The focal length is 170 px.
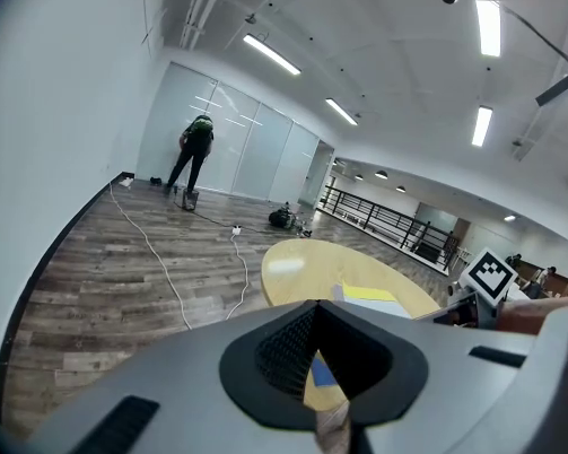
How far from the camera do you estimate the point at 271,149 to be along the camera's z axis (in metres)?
4.28

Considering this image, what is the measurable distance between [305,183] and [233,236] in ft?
14.79

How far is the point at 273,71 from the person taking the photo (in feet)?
10.73

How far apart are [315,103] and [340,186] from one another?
3.21m

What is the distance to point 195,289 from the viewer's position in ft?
3.82

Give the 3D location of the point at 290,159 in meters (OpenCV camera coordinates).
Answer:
(0.158, -1.931, 4.730)

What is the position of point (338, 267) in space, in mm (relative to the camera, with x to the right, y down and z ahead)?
(172, 131, 526)

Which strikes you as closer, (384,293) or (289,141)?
(384,293)

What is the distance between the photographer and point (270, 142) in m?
4.18

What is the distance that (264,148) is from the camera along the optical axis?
417.7 centimetres

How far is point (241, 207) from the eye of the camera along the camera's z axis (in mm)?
3479

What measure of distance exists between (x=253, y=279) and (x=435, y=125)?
17.550 feet

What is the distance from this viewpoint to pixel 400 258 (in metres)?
3.35

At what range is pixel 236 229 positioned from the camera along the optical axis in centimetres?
224.5

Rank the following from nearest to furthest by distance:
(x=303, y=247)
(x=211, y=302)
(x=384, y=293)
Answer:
(x=384, y=293) → (x=303, y=247) → (x=211, y=302)

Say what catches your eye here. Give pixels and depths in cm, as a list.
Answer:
- table (305,268): 46.0 cm

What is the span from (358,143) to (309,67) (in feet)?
9.45

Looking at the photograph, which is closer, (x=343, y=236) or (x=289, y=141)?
(x=343, y=236)
